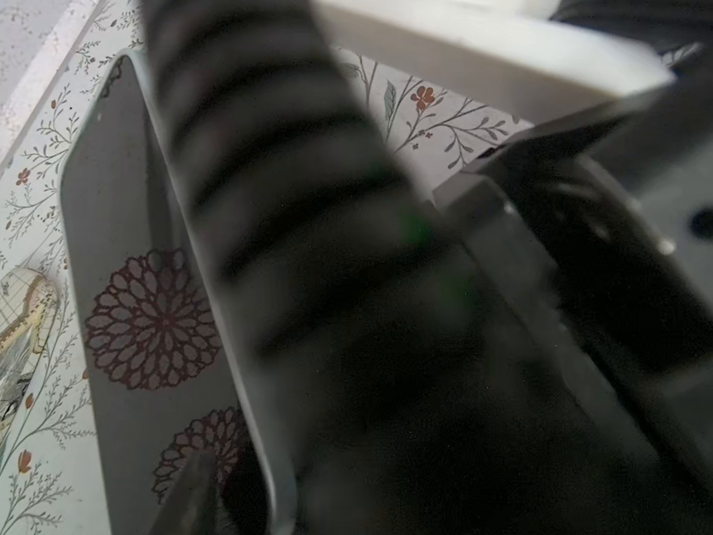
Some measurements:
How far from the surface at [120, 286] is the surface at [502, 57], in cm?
11.9 cm.

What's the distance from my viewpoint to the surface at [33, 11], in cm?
42.9 cm.

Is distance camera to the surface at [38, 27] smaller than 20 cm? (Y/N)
N.

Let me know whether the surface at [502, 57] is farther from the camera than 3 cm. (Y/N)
Y.

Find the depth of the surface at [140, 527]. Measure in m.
0.122 m.

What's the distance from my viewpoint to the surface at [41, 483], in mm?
328 mm.

